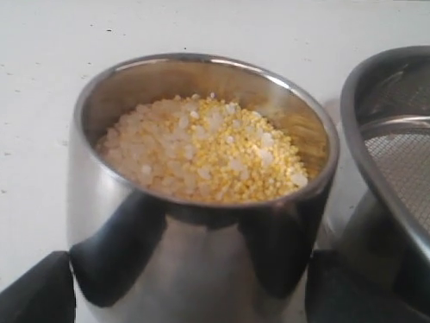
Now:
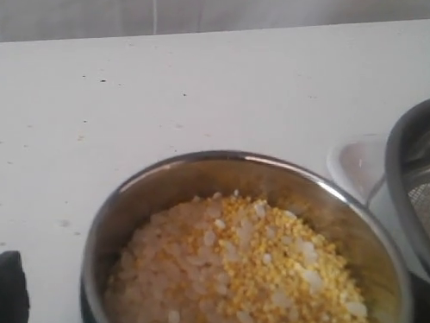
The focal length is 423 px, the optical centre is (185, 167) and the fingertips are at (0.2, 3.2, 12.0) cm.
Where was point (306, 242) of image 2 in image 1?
[266, 132]
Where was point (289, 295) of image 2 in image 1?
[243, 164]
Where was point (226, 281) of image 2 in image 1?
[193, 151]
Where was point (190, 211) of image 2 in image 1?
[171, 105]
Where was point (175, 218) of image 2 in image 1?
[157, 109]
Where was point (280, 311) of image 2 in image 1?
[234, 172]
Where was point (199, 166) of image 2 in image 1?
[181, 69]
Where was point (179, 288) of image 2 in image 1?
[153, 153]
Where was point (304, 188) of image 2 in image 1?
[266, 89]
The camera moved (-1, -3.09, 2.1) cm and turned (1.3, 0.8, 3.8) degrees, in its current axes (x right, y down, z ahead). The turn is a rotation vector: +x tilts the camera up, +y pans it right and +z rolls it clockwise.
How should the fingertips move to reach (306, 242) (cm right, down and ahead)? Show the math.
Same point in image 1: (266, 132)
Lens distortion: small
With the camera's turn undone = (266, 132) rotated by (-1.3, -0.8, -3.8) degrees = (258, 137)
Disparity in y = 137 - 242 = -105 px
Pixels from centre = 137 - 167 = -30 px
Depth = (focal length × move down - pixels from centre × move ahead) / disparity = (423 × (-3.09) - (-30) × 2.1) / (-105) = (-1307.07 - (-63)) / (-105) = -1244.07 / (-105) = 11.8 cm
Right of the camera = (x - centre x) × depth / focal length = (306 - 185) × 11.8 / 423 = 3.4 cm
Down from the camera = (y - centre y) × depth / focal length = (242 - 167) × 11.8 / 423 = 2.1 cm
Offset = (right, down, depth) - fingertips = (3.4, 2.1, 11.8) - (0.2, 3.2, 12.0) = (3.2, -1.1, -0.2) cm
Between the fingers? maybe
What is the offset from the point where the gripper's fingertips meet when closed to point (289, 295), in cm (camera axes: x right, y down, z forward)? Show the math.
Same point in image 1: (243, 164)
Lens distortion: small
With the camera's turn undone = (243, 164) rotated by (-1.3, -0.8, -3.8) degrees = (237, 170)
Disparity in y = 170 - 295 = -125 px
Pixels from centre = 170 - 167 = 3 px
Depth = (focal length × move down - pixels from centre × move ahead) / disparity = (423 × (-3.09) - 3 × 2.1) / (-125) = (-1307.07 - 6.3) / (-125) = -1313.37 / (-125) = 10.5 cm
Right of the camera = (x - centre x) × depth / focal length = (289 - 185) × 10.5 / 423 = 2.6 cm
Down from the camera = (y - centre y) × depth / focal length = (295 - 167) × 10.5 / 423 = 3.2 cm
Offset = (right, down, depth) - fingertips = (2.6, 3.2, 10.5) - (0.2, 3.2, 12.0) = (2.4, 0.0, -1.5) cm
Between the fingers? maybe
